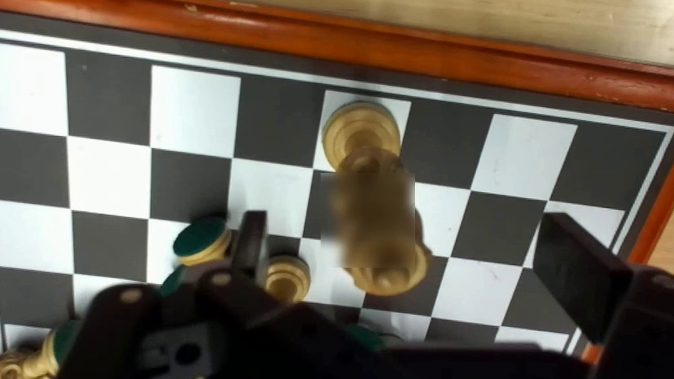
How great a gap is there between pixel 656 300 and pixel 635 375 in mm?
37

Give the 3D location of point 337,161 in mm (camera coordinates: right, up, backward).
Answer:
(0, 13, -222)

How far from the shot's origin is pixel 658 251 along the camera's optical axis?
288 mm

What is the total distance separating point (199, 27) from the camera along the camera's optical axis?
8.45 inches

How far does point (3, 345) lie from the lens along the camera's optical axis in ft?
0.923

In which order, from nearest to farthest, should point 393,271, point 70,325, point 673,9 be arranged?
point 393,271, point 673,9, point 70,325

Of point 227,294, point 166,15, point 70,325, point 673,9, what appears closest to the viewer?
point 227,294

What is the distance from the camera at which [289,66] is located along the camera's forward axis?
220 mm

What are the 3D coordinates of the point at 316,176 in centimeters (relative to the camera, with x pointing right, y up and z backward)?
(-1.0, 0.7, -24.3)

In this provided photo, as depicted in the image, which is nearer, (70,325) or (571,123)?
(571,123)

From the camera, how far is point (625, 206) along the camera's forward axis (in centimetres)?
25.5

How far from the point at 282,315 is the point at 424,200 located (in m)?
0.166

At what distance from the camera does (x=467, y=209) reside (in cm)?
25.3

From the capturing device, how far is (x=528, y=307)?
0.280 meters

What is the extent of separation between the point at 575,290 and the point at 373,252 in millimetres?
57

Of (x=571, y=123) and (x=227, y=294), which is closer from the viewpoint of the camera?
(x=227, y=294)

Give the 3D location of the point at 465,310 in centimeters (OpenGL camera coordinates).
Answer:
(7.1, -6.7, -27.9)

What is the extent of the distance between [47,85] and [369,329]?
0.682ft

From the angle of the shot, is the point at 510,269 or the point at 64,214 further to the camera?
the point at 510,269

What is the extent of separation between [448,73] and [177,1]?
12.6 centimetres

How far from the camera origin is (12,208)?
0.245m

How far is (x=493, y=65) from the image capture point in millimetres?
226

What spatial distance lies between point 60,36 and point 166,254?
11.8 centimetres
